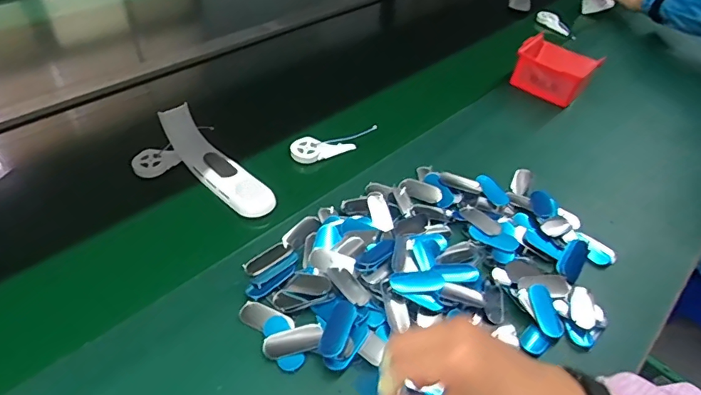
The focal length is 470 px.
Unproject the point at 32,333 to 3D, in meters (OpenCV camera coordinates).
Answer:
(-0.427, 0.182, 0.642)

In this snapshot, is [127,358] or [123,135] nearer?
[127,358]

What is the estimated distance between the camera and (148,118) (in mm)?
1897

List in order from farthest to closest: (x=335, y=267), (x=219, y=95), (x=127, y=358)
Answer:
(x=219, y=95)
(x=335, y=267)
(x=127, y=358)

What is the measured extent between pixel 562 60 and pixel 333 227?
22.12 inches

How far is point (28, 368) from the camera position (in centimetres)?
63.0

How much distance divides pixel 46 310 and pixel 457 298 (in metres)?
0.56

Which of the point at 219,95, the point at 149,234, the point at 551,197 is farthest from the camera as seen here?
the point at 219,95

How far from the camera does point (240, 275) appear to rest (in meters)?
0.51

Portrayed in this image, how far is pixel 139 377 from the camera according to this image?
429 mm

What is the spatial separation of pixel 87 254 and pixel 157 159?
201 millimetres

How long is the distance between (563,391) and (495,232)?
258 millimetres

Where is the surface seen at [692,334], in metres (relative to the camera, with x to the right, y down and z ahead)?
(0.871, 0.347, 1.186)

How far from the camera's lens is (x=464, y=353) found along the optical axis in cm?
29.8

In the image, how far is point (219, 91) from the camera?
2.19 m

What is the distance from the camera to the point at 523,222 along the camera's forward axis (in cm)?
57.5

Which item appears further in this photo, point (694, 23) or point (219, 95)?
point (219, 95)

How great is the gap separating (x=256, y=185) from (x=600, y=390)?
42.5cm

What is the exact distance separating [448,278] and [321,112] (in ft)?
5.83

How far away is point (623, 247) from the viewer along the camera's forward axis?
573mm

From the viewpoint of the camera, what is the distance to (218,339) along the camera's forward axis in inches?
18.10

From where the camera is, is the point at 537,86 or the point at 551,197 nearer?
the point at 551,197

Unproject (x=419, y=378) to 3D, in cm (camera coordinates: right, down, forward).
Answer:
(4.6, 11.9, 30.9)
